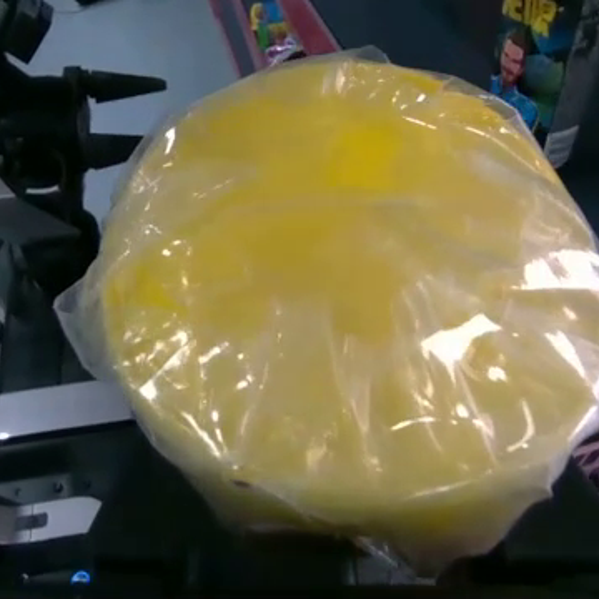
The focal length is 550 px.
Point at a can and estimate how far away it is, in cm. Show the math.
Position in the image: (554, 30)
Edges: (495, 52), (595, 85)
Apparent size = sqrt((595 - 495)^2 + (85 - 52)^2) = 105 px
True size ≈ 6.5 cm
Depth = focal length * true size / apparent size = 550 * 6.5 / 105 = 34.0 cm
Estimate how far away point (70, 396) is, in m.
0.524
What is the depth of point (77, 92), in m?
0.478
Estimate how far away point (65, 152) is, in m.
0.469
